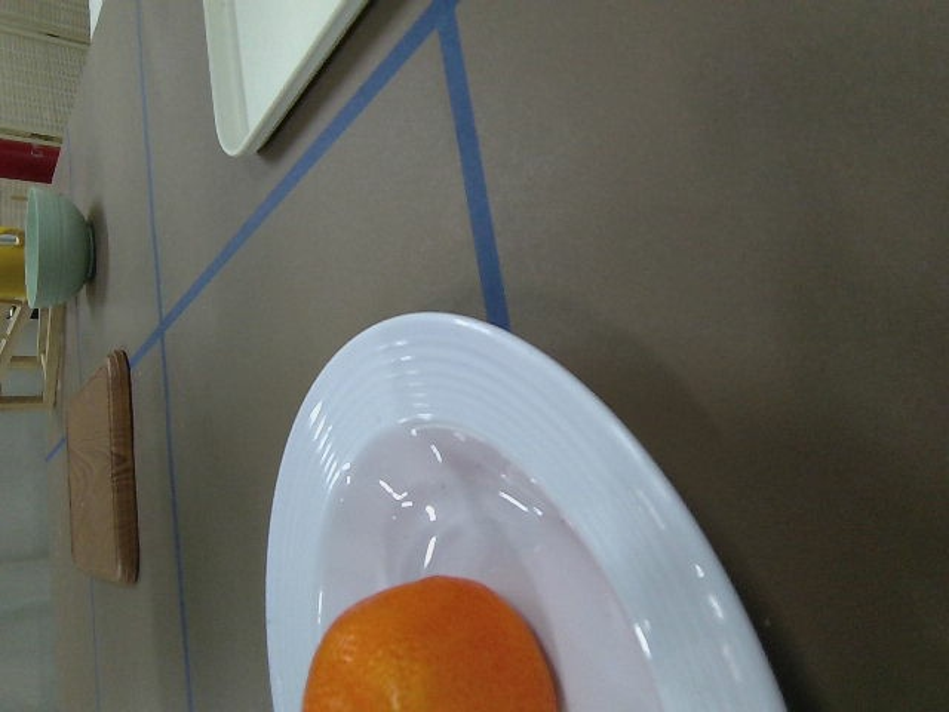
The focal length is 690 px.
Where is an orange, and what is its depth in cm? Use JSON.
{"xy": [430, 653], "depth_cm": 17.1}
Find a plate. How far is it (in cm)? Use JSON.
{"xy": [445, 371], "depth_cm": 18.0}
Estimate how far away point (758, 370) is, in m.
0.148
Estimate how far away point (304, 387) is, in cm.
33.3
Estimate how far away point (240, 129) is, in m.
0.377
